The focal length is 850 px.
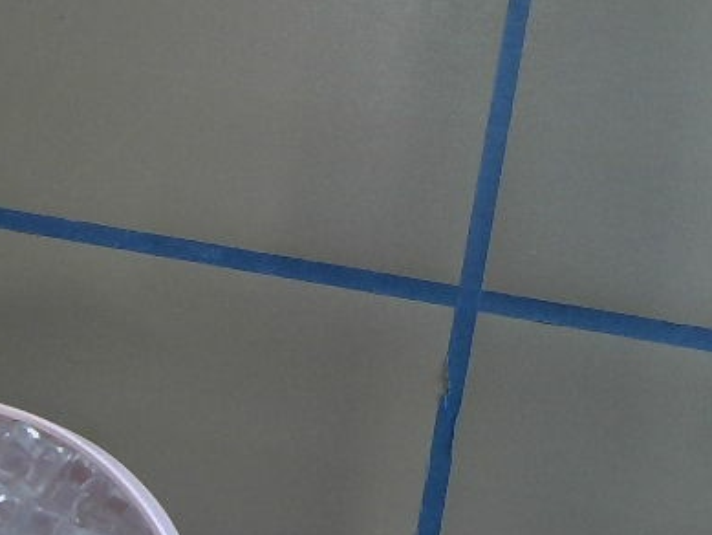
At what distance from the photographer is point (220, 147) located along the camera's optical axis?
40.5 cm

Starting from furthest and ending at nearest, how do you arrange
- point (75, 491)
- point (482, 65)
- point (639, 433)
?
point (482, 65)
point (639, 433)
point (75, 491)

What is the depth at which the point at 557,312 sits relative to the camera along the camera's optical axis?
38.6 centimetres

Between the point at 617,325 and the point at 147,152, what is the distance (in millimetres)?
234

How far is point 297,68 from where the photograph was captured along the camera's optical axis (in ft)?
1.340

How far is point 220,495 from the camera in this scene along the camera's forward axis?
383 mm

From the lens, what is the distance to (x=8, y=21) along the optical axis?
420 millimetres

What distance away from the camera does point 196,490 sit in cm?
38.4

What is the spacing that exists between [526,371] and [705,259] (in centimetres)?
9.5

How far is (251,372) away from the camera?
1.280ft

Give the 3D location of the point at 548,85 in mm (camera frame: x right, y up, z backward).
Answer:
(90, 85, -400)

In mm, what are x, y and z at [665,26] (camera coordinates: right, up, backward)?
(145, 113, -401)

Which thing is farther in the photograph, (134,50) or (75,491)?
(134,50)

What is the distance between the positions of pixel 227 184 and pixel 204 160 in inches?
0.66

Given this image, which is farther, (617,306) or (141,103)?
(141,103)

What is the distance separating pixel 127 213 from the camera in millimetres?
404

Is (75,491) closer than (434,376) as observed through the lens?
Yes

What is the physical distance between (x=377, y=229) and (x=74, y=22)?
7.25 inches

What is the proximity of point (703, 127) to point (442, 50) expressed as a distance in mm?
126

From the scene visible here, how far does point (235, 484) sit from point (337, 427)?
53mm

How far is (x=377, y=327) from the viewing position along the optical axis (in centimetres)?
39.0

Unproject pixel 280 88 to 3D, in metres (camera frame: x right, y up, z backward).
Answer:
(-0.036, 0.086, -0.408)

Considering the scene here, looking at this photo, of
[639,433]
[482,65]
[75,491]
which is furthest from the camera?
[482,65]
